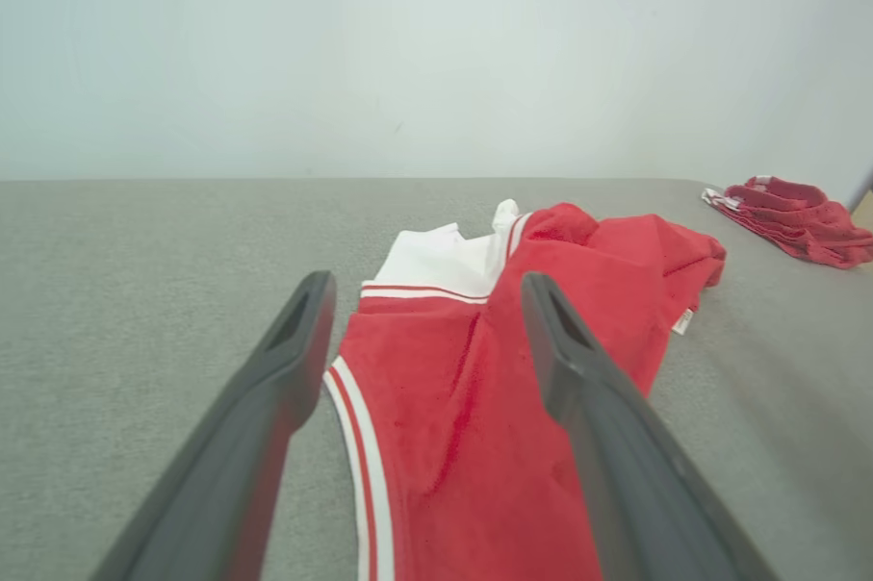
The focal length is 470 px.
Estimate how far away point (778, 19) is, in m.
0.773
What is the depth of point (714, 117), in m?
0.845
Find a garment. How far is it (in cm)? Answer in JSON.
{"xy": [783, 210], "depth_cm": 52.1}
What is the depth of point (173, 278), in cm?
30.1
